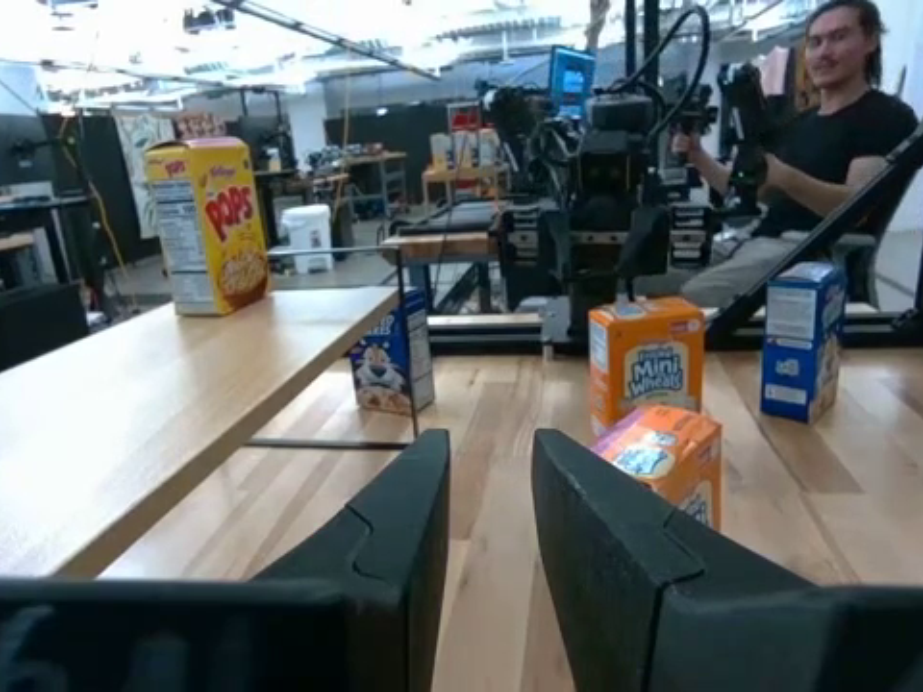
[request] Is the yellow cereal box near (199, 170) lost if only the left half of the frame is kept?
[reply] no
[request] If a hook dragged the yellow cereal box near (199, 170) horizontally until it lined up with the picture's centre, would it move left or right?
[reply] right
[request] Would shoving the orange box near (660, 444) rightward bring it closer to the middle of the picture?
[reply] no
